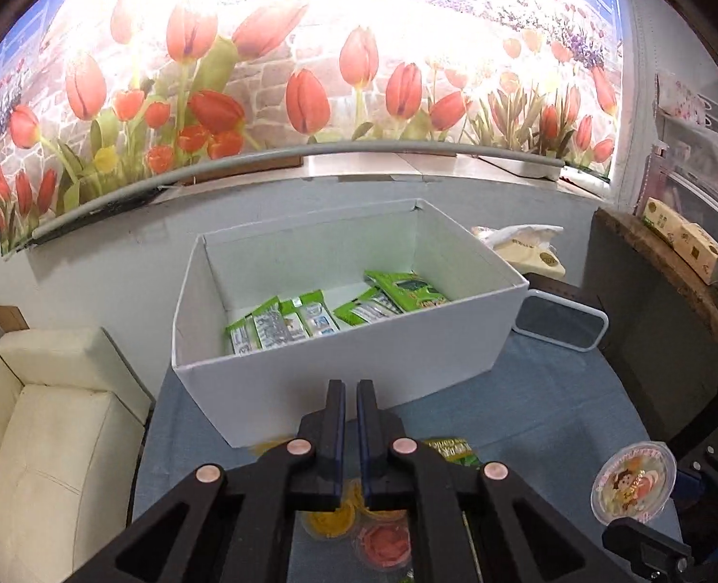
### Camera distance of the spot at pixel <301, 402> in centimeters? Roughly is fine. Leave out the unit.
21

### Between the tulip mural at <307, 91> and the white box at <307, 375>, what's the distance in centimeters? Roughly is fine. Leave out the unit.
37

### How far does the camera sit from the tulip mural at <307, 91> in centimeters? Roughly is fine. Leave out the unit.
34

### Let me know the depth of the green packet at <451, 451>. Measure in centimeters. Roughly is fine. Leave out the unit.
20

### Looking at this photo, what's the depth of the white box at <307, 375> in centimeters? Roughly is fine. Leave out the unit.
19

